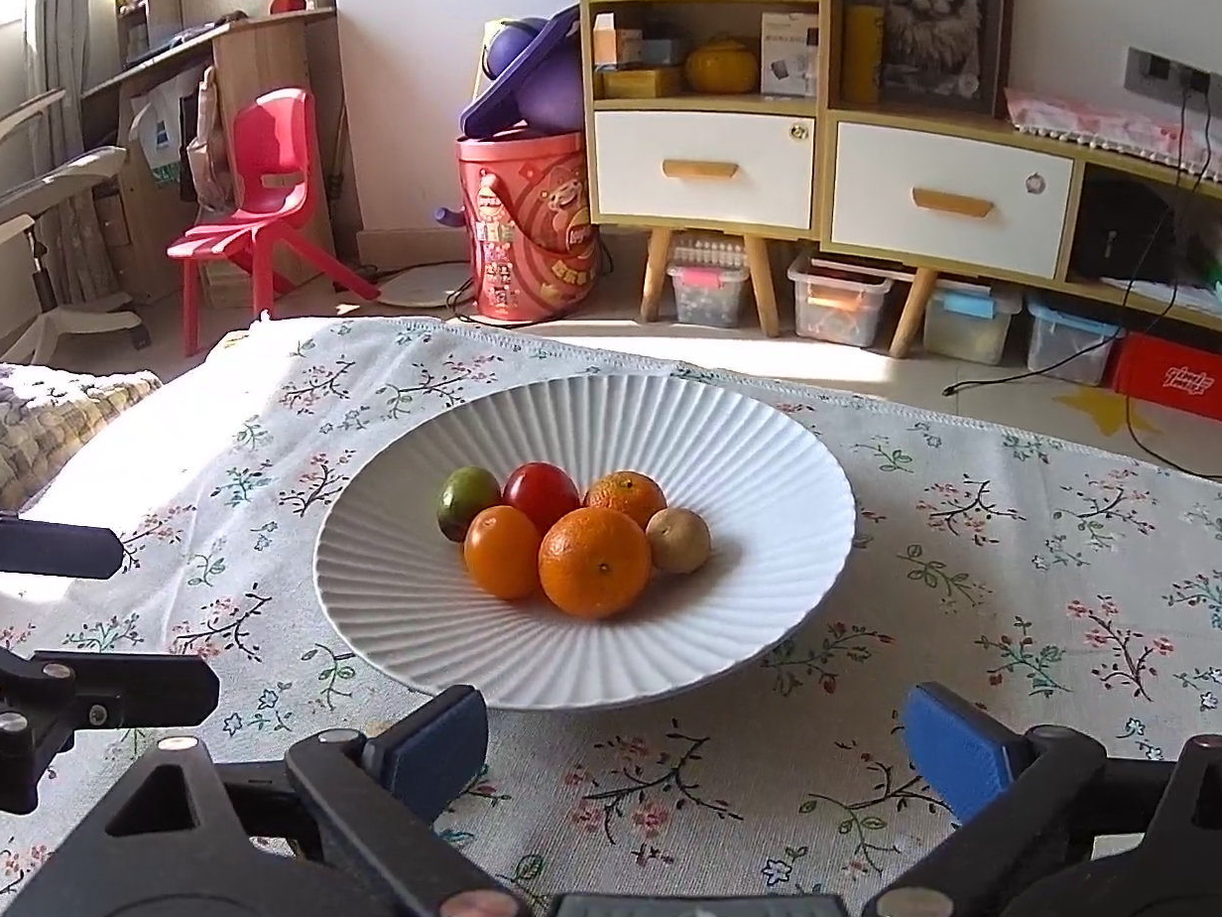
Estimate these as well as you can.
- distance camera the floral cloth seen at column 1139, row 606
- The depth is 292 mm.
- Do you know how wide the small tan fruit seen at column 681, row 543 is?
- About 23 mm across.
- How far is the red tomato from me, looking through this camera?
- Estimated at 291 mm.
